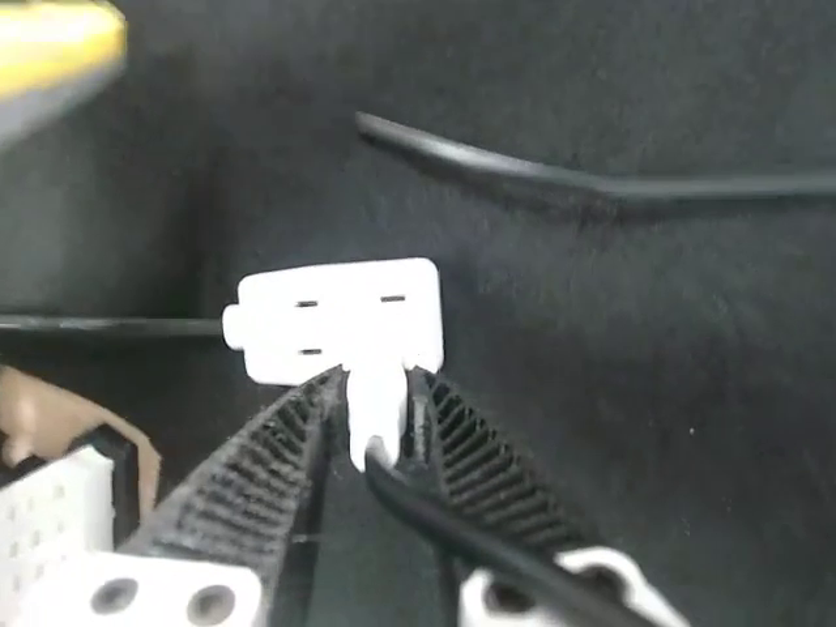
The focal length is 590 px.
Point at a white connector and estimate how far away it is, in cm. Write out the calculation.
Position in the image: (367, 316)
Edge pixels: (248, 373), (442, 360)
Size in the image = √((442 − 248)² + (373 − 360)²) = 194 px
Physical size ≈ 5.1 cm
Depth = focal length × physical size / size in the image = 590 × 5.1 / 194 = 15.5 cm
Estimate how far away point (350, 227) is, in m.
0.16
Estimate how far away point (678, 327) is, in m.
0.15
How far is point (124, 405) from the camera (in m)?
0.18
